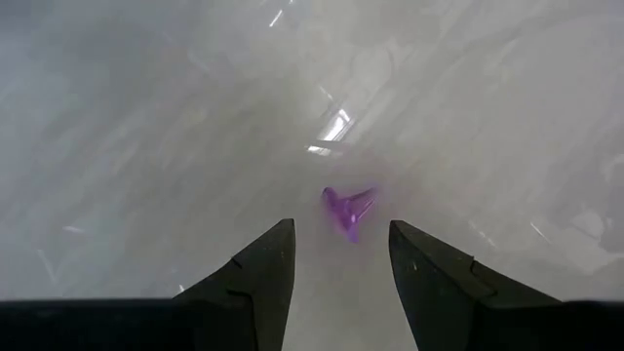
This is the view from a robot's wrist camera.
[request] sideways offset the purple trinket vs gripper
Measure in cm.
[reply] Right by 0.3 cm
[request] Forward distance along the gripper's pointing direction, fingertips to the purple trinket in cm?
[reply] 1.8 cm
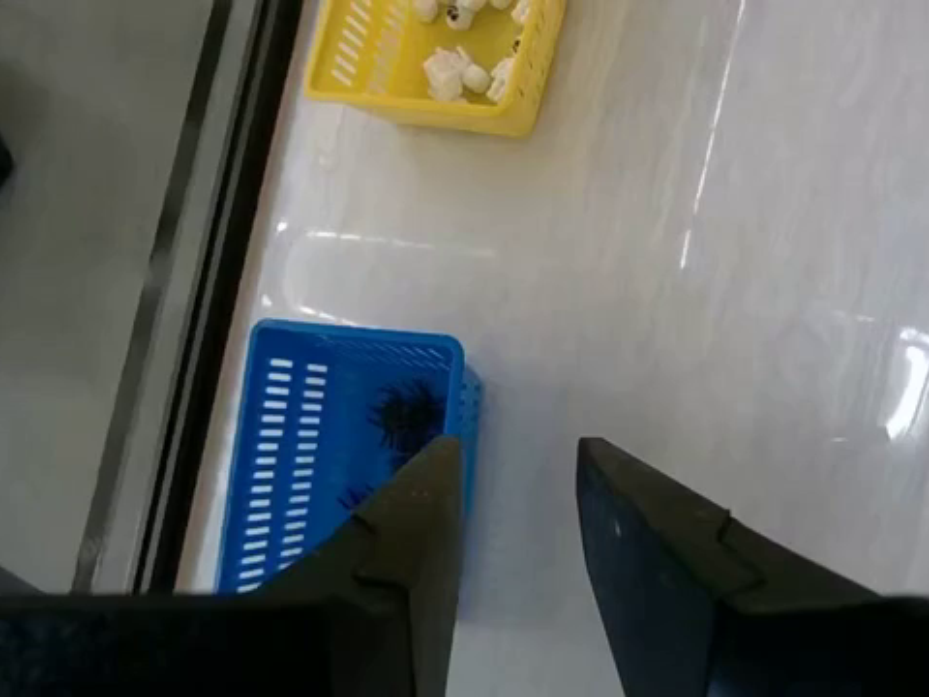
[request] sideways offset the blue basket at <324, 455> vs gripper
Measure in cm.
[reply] Left by 8.7 cm
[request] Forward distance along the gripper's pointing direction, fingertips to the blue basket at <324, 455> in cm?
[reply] 20.4 cm
